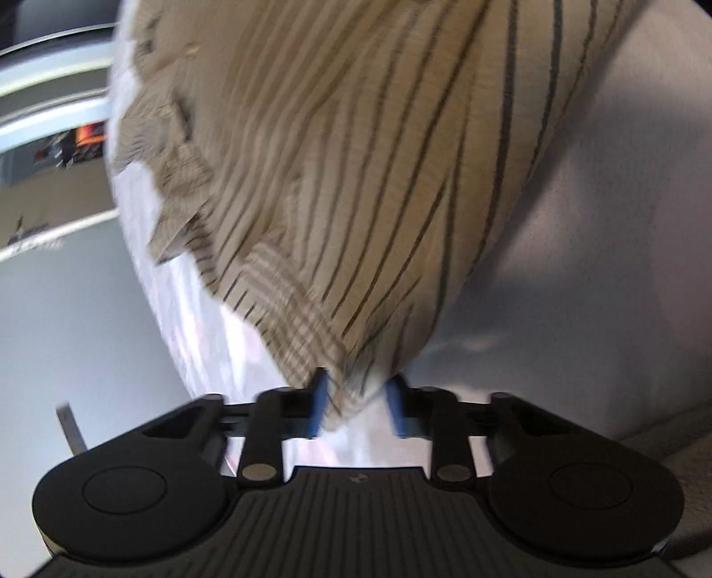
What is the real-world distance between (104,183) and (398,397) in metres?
2.118

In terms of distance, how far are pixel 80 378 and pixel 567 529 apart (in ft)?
5.796

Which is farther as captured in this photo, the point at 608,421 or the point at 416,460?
the point at 416,460

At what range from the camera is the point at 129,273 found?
1.381 meters

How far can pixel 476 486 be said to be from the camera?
0.056m

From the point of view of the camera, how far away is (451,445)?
71 mm

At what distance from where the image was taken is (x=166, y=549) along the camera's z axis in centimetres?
3.4

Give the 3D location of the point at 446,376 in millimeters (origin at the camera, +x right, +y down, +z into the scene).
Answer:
(44, 39, 157)

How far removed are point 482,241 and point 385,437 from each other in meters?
0.154

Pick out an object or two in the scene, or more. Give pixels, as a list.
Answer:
- sheet [200, 311]

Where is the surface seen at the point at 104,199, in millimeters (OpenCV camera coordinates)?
(-1378, -531, 1360)

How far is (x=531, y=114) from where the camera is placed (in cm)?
7.8

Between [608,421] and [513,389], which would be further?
[513,389]

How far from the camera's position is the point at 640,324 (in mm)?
84

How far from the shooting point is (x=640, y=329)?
0.278 feet

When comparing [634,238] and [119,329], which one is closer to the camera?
[634,238]

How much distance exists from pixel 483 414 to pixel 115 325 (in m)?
1.703

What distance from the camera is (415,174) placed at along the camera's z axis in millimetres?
120
